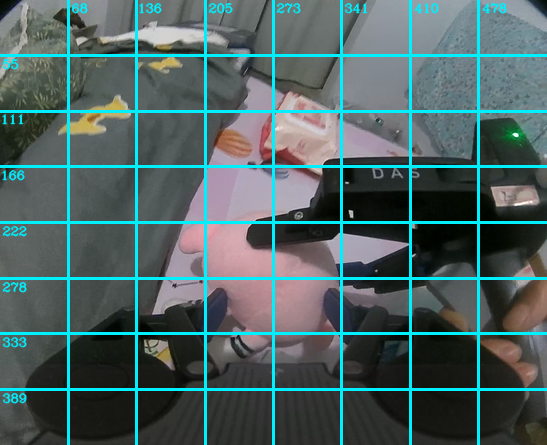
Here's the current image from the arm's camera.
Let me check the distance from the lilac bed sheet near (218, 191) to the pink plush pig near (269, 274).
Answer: 6.3 inches.
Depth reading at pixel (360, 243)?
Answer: 12.5 inches.
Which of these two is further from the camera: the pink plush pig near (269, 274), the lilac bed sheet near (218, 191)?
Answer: The lilac bed sheet.
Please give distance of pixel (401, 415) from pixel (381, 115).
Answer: 84.2 inches.
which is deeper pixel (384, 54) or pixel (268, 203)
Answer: Pixel (384, 54).
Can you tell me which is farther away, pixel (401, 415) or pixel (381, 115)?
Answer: Pixel (381, 115).
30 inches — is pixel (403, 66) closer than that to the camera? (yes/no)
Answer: No.
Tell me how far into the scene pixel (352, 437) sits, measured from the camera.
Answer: 1.4 inches.
